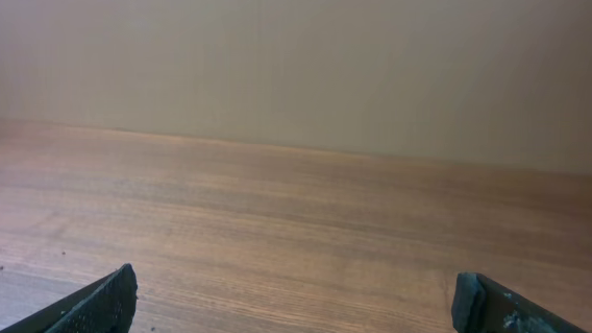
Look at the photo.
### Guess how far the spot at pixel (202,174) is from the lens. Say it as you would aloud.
fifty-four centimetres

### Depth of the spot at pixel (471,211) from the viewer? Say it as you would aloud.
forty-five centimetres

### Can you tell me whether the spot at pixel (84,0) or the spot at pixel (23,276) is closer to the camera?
the spot at pixel (23,276)

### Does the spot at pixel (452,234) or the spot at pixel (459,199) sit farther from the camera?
the spot at pixel (459,199)

